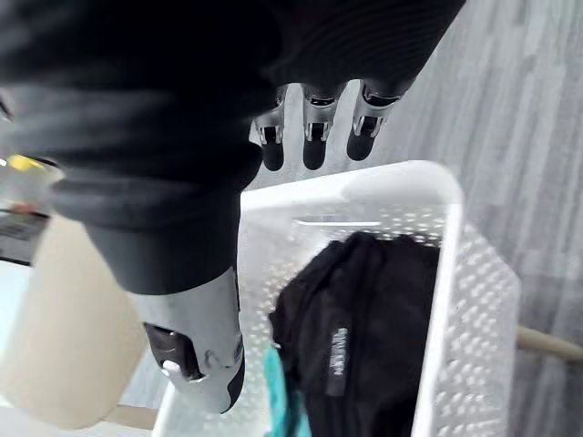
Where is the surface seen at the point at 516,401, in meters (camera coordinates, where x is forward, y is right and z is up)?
(0.458, 0.396, -0.294)

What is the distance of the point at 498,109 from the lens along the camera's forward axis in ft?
2.161

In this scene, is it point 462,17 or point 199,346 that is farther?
point 462,17

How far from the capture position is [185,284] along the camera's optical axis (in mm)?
61

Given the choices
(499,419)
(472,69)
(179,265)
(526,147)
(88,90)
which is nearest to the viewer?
(88,90)

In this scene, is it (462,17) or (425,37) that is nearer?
(425,37)

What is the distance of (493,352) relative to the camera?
185 millimetres

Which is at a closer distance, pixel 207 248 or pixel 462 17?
pixel 207 248

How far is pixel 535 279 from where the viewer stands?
0.498 metres

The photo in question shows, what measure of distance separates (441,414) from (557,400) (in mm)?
486

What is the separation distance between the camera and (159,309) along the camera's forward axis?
0.204 feet

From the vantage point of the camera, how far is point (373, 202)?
22.0 cm

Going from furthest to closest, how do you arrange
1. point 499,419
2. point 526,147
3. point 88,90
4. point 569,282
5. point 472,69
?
point 472,69 → point 526,147 → point 569,282 → point 499,419 → point 88,90

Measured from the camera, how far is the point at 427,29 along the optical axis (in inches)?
2.29

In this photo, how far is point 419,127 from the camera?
0.836 metres

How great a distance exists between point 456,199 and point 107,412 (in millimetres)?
502

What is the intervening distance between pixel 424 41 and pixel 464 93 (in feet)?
2.915

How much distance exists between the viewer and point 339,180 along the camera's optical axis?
0.720ft

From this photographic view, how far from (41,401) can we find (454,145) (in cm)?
97.5

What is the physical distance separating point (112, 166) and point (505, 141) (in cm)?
80.8

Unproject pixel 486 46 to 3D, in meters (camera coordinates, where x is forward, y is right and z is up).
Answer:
(0.735, 0.549, 0.494)

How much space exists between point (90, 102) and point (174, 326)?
1.91 inches

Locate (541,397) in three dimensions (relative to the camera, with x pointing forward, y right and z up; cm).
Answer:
(43.6, 42.0, -27.6)
